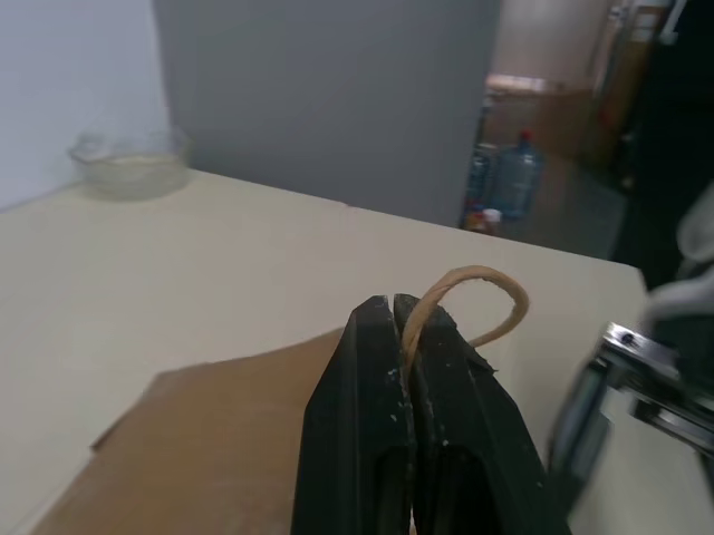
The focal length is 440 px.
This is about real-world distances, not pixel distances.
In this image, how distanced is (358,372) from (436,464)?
0.66 inches

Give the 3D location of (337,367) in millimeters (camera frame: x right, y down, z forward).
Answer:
(-3, 16, 71)

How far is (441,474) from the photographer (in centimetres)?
5.8

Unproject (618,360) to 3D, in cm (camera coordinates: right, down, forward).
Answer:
(11.9, 4.2, 19.8)

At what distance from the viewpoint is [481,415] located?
0.201 feet

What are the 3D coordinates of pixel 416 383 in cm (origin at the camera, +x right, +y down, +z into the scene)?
(0.9, 1.7, 6.6)

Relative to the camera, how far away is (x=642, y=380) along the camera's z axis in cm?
19.2

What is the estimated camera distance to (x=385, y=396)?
63mm

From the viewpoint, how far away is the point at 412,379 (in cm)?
6.8

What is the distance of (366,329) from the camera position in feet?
0.248

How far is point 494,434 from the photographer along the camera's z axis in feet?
0.195

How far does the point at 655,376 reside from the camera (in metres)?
0.186

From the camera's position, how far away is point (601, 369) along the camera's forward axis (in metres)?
0.203
